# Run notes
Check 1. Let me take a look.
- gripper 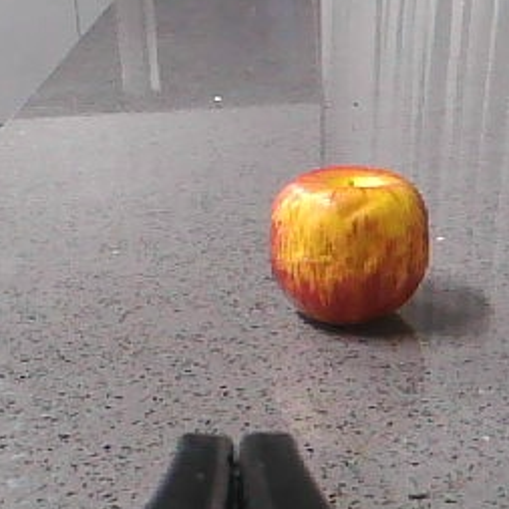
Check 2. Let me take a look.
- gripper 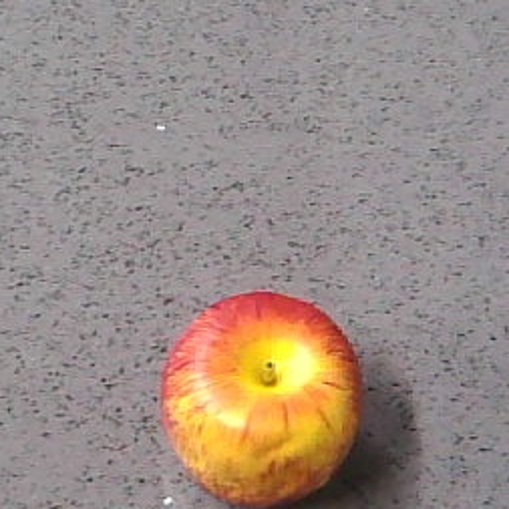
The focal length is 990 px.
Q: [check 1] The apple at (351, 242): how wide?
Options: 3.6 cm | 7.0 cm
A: 7.0 cm
